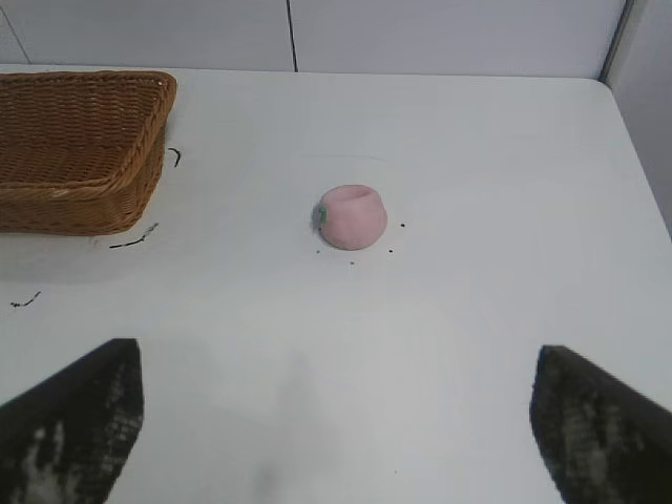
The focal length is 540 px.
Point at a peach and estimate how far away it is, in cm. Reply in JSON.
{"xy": [352, 217], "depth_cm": 45.7}
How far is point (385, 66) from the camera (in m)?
0.70
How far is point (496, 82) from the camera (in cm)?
66.7
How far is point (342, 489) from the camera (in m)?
0.34
